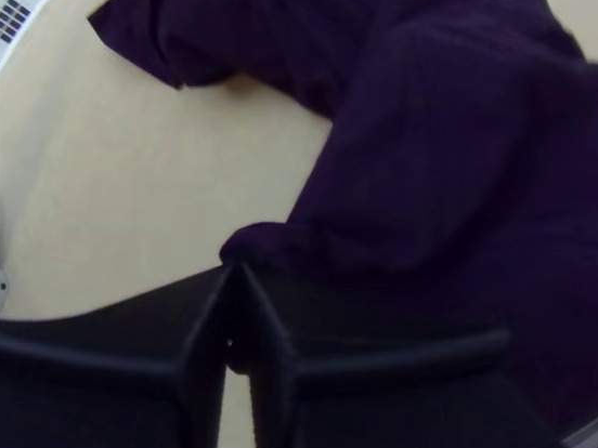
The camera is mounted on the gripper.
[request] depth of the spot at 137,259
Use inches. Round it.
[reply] Its depth is about 10 in.
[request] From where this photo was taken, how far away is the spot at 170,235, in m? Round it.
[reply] That's 0.24 m.
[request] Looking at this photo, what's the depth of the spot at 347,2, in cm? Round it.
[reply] 18 cm from the camera.
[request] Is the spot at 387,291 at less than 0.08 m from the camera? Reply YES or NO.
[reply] NO.
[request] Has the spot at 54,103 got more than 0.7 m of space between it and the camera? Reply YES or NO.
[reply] NO.
